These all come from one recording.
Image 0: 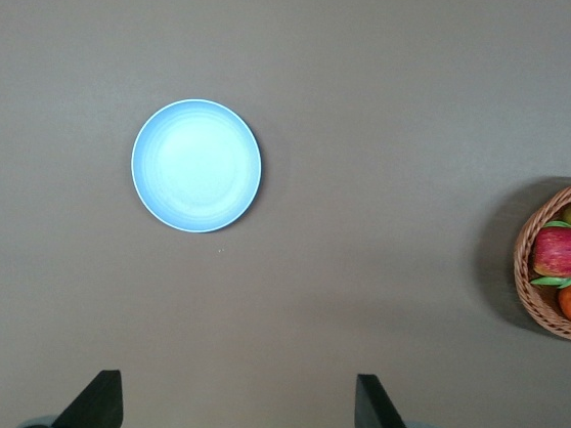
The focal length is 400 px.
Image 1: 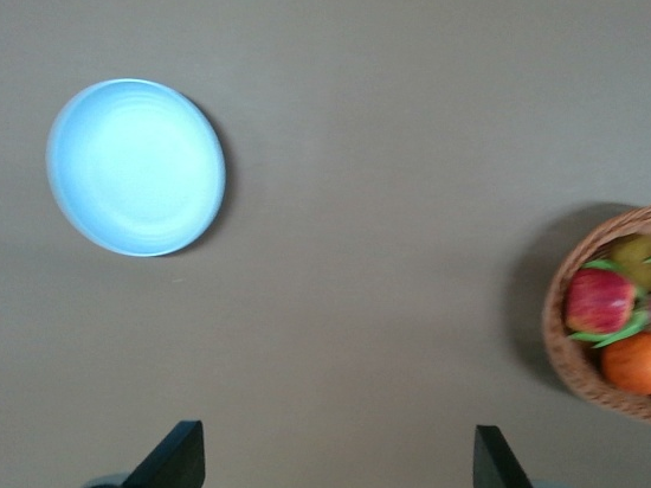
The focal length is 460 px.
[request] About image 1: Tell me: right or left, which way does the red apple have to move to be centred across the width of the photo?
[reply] left
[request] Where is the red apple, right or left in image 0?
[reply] right
